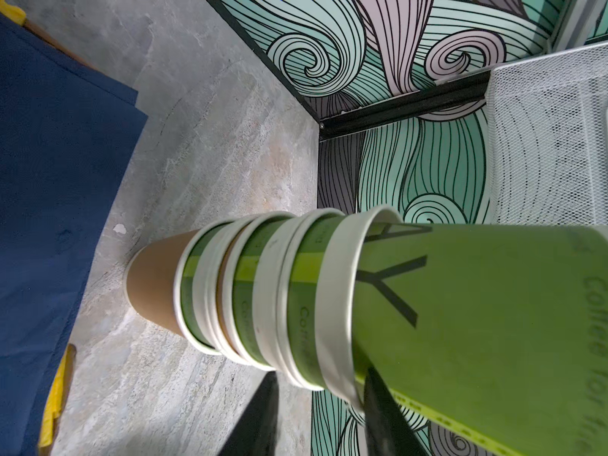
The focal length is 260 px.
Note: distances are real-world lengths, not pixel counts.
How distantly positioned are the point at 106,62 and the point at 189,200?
0.380 ft

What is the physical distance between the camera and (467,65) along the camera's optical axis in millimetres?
413

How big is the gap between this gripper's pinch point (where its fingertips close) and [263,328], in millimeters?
29

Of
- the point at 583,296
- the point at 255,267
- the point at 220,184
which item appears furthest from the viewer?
the point at 220,184

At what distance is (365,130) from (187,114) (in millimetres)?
380

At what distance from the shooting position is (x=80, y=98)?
0.473ft

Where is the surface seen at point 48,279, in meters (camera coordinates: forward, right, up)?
(0.138, -0.131, -0.025)

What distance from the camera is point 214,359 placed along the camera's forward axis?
0.27 m

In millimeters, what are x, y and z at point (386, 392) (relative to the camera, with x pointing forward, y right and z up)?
(78, 26, -48)

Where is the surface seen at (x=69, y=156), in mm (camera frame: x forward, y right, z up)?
(141, -122, 35)

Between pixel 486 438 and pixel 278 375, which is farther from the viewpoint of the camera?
pixel 278 375

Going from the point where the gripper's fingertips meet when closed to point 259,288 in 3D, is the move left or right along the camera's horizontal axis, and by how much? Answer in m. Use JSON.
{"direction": "left", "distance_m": 0.023}

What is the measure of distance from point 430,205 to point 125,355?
1.526ft

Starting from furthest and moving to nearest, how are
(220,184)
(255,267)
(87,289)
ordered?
1. (220,184)
2. (87,289)
3. (255,267)

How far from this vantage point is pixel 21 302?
0.13 metres

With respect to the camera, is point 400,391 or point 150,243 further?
point 150,243

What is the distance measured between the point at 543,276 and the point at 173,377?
27.5cm

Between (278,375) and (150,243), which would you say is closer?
(150,243)

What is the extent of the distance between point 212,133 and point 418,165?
0.37 meters

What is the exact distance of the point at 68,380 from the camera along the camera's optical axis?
5.44 inches

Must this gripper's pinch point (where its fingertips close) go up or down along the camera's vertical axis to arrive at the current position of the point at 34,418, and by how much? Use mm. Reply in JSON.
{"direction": "down", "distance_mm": 33}

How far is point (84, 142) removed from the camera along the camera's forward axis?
0.14 m

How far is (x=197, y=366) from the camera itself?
25.5cm

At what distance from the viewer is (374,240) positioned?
0.10m

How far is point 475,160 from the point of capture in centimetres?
42.8

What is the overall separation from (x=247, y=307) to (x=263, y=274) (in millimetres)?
17

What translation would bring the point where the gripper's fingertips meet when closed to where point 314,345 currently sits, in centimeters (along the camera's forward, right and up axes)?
(0.2, 0.0, 1.2)
